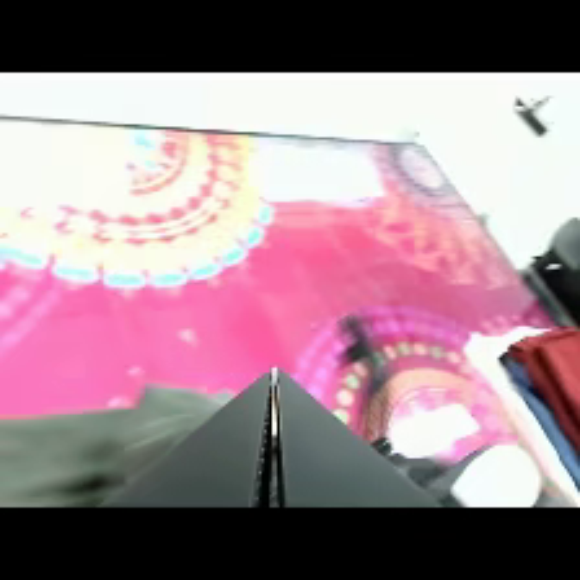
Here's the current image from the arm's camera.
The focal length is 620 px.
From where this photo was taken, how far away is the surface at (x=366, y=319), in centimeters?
about 91.8 centimeters
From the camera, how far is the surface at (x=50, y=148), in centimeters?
about 83.0 centimeters
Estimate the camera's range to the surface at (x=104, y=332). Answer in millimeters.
about 699 millimeters
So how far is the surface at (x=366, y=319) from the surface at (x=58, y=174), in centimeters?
about 47.2 centimeters
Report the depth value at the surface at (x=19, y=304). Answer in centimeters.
about 67.3 centimeters
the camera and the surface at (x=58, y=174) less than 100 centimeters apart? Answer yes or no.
yes
